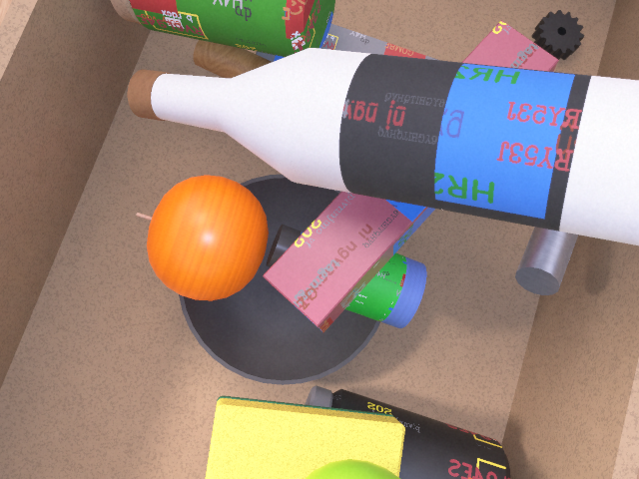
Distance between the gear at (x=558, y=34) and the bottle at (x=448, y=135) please 0.308 m
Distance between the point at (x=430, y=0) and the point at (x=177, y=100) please 0.284 m
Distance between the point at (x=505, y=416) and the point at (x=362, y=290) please 0.177 m
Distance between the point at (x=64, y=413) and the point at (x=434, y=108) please 0.359 m
